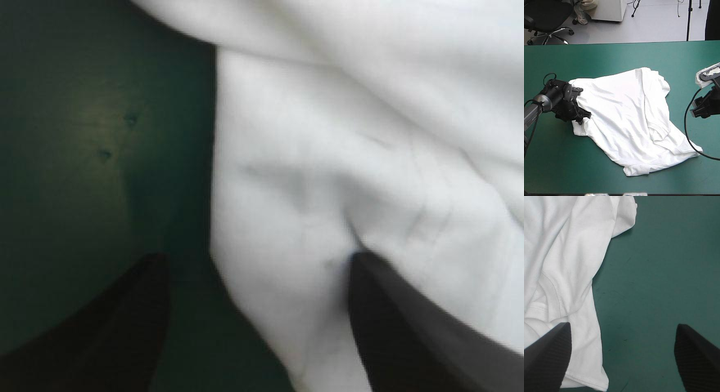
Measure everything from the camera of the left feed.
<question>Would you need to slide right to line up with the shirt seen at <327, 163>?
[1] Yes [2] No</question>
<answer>1</answer>
